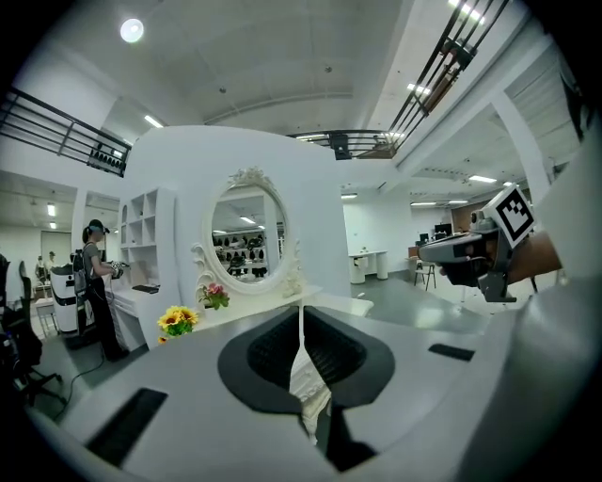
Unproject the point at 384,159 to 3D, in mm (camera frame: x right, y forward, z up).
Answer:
(1883, 2681, 1793)

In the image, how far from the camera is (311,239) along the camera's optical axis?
104.7 cm

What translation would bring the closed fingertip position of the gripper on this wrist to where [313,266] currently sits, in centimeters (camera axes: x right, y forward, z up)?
(8.9, 91.6, -15.1)

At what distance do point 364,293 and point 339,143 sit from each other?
140.55 inches

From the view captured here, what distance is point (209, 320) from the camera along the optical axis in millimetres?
476

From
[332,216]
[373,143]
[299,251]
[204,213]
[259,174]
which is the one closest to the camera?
[204,213]

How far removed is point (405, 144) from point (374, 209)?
1.971 metres

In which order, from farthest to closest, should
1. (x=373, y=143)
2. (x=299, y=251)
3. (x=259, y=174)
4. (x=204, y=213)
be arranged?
(x=373, y=143), (x=299, y=251), (x=259, y=174), (x=204, y=213)

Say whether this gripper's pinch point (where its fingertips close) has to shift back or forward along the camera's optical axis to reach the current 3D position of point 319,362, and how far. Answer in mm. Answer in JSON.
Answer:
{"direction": "back", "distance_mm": 28}

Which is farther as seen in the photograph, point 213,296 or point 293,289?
point 293,289

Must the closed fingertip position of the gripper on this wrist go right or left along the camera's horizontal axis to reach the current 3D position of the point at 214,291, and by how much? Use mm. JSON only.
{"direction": "left", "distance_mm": 358}

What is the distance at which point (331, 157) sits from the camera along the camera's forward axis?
1.264 m

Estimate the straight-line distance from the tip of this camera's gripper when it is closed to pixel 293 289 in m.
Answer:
0.740

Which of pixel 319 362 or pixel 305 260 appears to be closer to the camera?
pixel 319 362

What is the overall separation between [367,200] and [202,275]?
4295 mm

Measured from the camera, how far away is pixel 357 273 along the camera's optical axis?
11.167ft

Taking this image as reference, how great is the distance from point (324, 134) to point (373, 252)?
329.0 centimetres

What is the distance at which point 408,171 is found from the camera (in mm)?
2474

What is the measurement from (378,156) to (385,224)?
1.913 meters

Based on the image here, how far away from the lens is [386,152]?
9.184 feet

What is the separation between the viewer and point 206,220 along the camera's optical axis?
1.919 ft

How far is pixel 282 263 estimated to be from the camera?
2.866 feet

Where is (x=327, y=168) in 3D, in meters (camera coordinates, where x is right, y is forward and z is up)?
(0.253, 1.228, 0.662)

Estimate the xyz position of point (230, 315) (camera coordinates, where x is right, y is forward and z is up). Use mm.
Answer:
(-317, 564, -351)

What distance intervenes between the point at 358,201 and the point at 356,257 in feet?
5.403

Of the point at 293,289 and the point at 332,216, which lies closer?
the point at 293,289

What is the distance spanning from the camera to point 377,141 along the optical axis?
286.6cm
